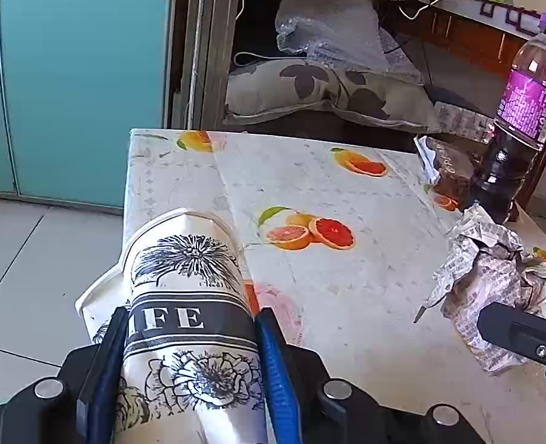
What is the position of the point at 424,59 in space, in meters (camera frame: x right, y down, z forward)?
(0.597, -0.596, 1.240)

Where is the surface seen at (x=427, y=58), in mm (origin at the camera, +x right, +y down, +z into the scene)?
(614, -605, 1238)

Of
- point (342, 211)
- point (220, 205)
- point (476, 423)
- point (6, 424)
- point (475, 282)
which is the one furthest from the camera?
point (342, 211)

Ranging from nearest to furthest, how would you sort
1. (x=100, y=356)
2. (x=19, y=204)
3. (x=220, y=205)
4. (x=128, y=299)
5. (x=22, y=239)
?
(x=100, y=356) < (x=128, y=299) < (x=220, y=205) < (x=22, y=239) < (x=19, y=204)

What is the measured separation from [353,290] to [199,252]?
6.55 inches

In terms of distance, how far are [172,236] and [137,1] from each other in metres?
0.718

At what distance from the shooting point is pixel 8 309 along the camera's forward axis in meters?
0.630

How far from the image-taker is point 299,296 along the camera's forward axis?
24.0 cm

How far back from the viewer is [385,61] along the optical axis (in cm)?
75.3

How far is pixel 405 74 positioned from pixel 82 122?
2.458ft

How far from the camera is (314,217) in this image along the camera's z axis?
1.048 ft

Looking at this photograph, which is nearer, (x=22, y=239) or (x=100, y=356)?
(x=100, y=356)

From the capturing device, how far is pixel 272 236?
285mm

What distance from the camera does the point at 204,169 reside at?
340 mm

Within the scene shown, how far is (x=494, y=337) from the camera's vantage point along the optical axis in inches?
5.77

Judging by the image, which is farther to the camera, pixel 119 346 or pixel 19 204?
pixel 19 204

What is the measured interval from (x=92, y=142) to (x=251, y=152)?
0.593m

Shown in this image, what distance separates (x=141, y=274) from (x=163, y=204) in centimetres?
18.4

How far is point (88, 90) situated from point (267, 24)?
0.445 metres

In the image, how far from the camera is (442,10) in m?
0.710

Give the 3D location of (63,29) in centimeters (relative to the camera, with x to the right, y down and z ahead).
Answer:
(-42.7, -42.4, 63.3)

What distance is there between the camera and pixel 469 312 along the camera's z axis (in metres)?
0.162

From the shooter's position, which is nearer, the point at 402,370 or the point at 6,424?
the point at 6,424
